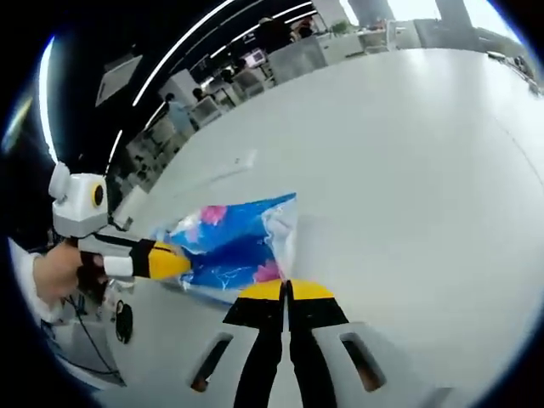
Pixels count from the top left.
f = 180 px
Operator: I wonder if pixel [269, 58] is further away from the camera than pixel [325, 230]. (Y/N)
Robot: Y.
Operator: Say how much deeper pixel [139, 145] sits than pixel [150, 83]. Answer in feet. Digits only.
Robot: 2.2
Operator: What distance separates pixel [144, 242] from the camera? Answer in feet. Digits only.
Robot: 0.5
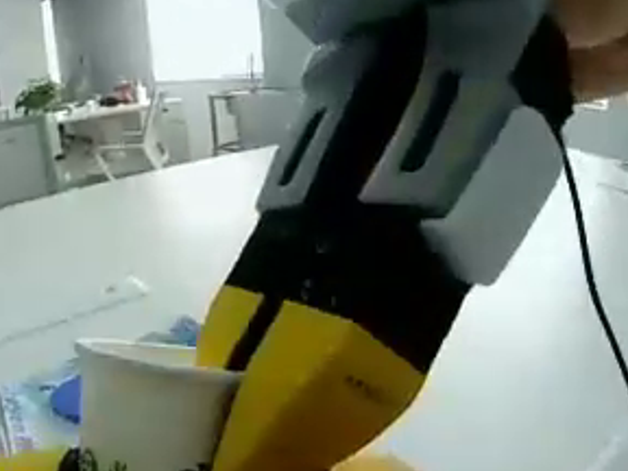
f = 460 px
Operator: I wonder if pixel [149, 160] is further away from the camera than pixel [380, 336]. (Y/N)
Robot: Y.
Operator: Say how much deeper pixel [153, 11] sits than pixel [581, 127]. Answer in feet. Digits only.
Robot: 6.9
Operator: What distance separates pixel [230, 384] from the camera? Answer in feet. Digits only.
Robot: 0.3
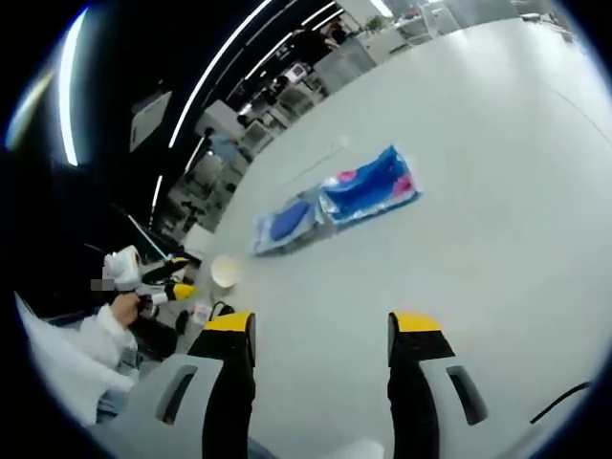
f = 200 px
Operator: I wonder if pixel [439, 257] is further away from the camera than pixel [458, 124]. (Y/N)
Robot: N.
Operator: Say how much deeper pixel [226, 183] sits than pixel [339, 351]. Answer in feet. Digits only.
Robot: 14.5
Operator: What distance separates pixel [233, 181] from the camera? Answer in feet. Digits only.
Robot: 14.6
